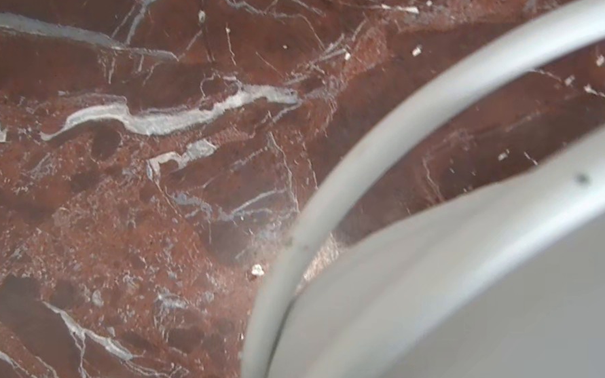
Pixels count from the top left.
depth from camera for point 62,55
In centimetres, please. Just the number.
20.3
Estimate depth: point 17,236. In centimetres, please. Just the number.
22.8
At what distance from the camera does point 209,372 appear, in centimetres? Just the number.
25.3
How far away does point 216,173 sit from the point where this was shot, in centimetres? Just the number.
22.2
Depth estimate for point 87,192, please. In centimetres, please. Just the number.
22.2
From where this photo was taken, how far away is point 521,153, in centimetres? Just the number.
22.5
